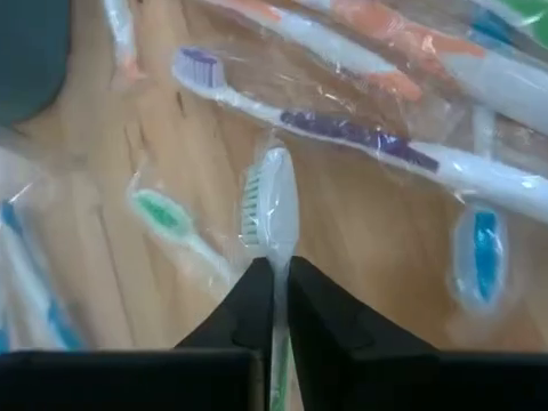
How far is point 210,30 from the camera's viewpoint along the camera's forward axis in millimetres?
172

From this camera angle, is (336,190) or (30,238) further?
(30,238)

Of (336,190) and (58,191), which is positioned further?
(58,191)

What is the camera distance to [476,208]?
10.8 cm

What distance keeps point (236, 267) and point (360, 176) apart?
0.194ft

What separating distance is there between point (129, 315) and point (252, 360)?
0.502ft

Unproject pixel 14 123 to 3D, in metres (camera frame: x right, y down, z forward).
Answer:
(-0.168, -0.053, 0.227)

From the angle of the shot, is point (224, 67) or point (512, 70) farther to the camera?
point (224, 67)

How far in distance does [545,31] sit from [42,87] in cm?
23.2

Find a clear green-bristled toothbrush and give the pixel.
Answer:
[270,217]

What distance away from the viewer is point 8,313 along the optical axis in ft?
0.666

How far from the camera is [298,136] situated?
141mm

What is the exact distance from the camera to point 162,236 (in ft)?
0.544

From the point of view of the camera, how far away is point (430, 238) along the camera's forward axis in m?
0.122

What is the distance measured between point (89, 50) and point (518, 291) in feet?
0.768

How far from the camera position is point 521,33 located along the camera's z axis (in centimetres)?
10.9

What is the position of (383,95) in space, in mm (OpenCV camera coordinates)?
(37, -37, 128)

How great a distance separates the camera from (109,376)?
0.033 metres
